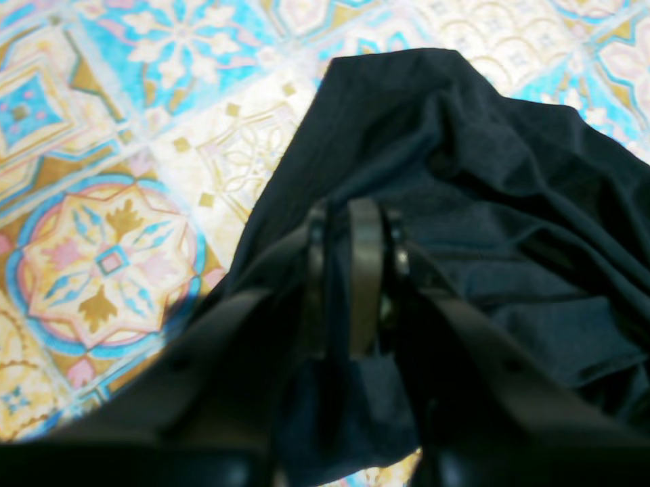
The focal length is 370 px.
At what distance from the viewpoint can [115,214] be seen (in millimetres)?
192

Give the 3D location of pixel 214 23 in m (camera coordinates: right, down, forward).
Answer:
(-0.063, -0.126, 0.216)

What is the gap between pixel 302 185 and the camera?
193mm

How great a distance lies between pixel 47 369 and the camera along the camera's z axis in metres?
0.177

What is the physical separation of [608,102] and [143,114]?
289 mm

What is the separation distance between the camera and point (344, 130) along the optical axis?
19.7cm

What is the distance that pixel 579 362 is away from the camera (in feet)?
0.595

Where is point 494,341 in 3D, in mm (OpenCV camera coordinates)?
(31, 18, 65)

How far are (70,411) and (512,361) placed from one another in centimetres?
19.6

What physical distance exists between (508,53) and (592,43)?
6.7 cm

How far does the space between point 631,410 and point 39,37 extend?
37.4 cm

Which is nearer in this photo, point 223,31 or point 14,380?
point 14,380

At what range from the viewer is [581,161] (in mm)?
199

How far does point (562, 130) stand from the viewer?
0.204 m

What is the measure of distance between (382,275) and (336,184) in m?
0.102

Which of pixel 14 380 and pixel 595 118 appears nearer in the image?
pixel 14 380

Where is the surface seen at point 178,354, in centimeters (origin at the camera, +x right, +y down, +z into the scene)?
(-2.6, 2.0, 6.7)

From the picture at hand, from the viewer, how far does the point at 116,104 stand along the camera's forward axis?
0.665ft

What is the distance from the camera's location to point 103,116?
20.1 centimetres

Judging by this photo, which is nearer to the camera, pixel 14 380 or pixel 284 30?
pixel 14 380
